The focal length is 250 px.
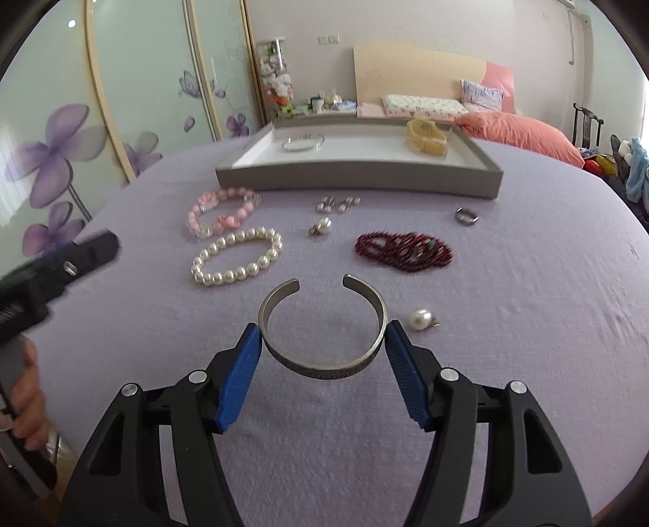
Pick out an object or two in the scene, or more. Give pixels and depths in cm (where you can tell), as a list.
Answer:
- pearl bracelet (237, 264)
- yellow watch (427, 135)
- loose pearl earring (422, 319): 13.4 cm
- grey tray (357, 178): 24.4 cm
- pink bead bracelet (221, 213)
- thin silver bangle (303, 143)

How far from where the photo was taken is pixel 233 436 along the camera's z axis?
4.04 inches

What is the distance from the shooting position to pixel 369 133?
15.01 inches

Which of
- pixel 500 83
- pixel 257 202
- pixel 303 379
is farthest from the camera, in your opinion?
pixel 500 83

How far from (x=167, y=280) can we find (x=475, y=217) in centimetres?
28.7

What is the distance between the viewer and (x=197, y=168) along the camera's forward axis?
377 mm

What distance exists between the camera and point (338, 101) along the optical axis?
175.0 cm

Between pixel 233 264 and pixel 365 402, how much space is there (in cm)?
14.4

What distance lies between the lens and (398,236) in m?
0.19

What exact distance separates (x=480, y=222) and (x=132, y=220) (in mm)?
442

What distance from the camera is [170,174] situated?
0.39m

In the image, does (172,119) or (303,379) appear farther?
(172,119)

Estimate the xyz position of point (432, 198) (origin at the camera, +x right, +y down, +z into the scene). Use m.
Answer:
(0.111, -0.066, 0.234)

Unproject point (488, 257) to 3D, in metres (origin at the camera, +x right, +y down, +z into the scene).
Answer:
(0.134, -0.005, 0.171)

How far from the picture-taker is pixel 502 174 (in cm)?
20.3

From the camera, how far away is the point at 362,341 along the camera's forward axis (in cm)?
13.8

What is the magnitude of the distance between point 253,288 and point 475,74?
8.060ft

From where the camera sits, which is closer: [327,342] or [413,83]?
[327,342]
